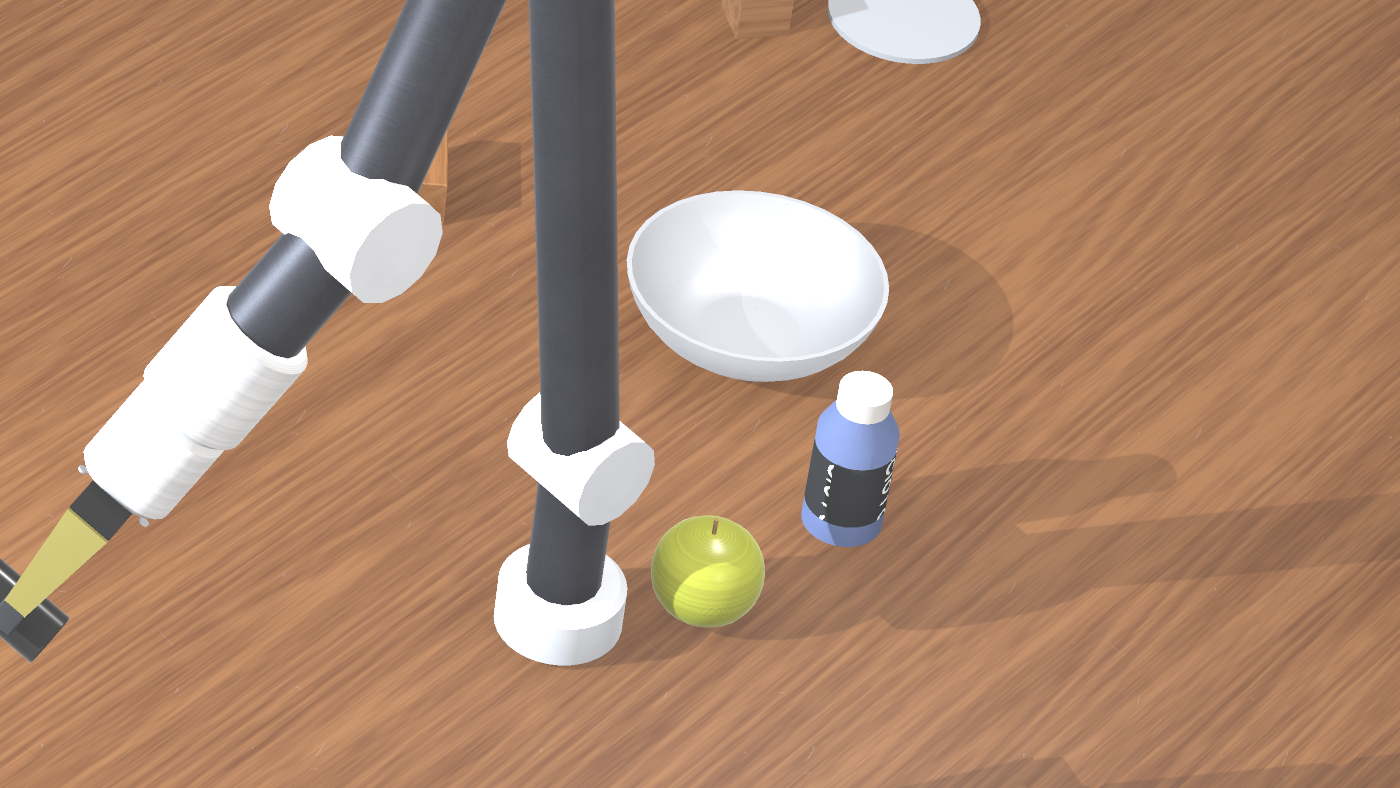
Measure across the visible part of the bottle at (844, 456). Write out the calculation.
Physical span ≈ 4.6 cm
Opposite edges: (812, 450), (893, 466)
Span in the image = √((893 - 812)² + (466 - 450)²) = 83 px
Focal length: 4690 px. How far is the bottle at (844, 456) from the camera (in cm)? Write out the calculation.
Distance from the camera = focal length · physical span / span in the image = 4690 · 4.6 / 83 = 259.9 cm
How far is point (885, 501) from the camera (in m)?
2.629
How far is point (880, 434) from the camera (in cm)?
258.9
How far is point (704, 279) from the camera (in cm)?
278.3
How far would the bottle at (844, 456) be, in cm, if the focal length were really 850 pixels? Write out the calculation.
Distance from the camera = focal length · physical span / span in the image = 850 · 4.6 / 83 = 47.1 cm
